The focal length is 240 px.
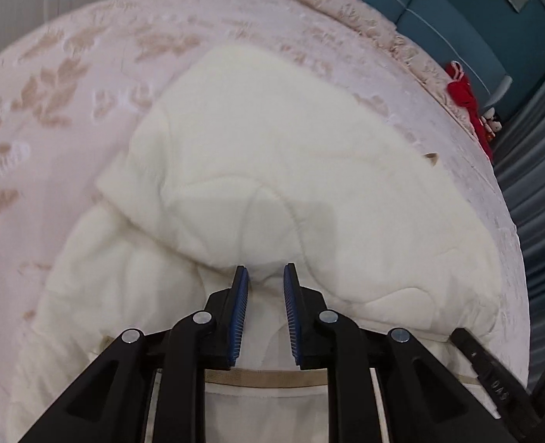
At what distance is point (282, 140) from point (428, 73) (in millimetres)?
1274

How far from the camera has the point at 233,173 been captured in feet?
0.41

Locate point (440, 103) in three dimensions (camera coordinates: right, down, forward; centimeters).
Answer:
(86.5, -58.6, 88.7)

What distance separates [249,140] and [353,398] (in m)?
0.14

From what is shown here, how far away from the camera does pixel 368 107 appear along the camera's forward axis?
1.165 feet

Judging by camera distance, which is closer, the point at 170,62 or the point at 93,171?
the point at 93,171

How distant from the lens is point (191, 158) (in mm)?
123

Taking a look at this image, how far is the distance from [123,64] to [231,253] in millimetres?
240

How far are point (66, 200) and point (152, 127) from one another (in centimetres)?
7.8

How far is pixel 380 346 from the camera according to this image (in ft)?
0.22

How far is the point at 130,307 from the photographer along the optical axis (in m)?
0.10

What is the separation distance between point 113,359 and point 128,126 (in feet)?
0.56

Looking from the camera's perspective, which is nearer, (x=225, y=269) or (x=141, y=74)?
(x=225, y=269)

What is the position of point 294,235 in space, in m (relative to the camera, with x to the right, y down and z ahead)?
(0.012, 0.007, 0.128)

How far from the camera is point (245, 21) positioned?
1.158ft

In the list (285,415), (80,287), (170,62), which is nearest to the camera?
(80,287)

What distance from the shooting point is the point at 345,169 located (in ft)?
0.50

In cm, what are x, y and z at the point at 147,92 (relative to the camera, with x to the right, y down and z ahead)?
(-11.7, -12.0, 17.8)

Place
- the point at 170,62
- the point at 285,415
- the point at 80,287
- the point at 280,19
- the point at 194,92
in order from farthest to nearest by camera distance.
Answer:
1. the point at 280,19
2. the point at 170,62
3. the point at 194,92
4. the point at 285,415
5. the point at 80,287

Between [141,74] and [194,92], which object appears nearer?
[194,92]

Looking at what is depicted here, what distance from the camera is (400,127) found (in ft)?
1.25

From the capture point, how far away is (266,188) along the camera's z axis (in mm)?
128

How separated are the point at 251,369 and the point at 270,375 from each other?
0.01 m
